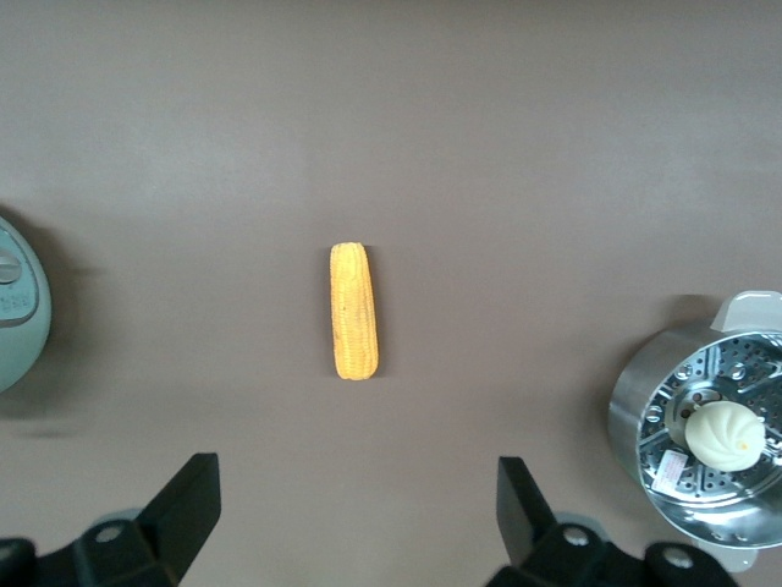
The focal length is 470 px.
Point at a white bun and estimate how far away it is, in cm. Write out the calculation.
Location: (723, 433)
Edge pixels: (725, 401), (725, 472)
Apparent size = 472 - 401 = 71 px
Real size ≈ 7.9 cm
Distance from the camera = focal length · real size / apparent size = 470 · 7.9 / 71 = 52.3 cm
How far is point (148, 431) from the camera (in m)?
0.595
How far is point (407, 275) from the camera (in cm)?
55.3
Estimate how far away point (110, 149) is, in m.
0.545
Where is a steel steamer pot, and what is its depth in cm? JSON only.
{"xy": [635, 404], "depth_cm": 50.1}
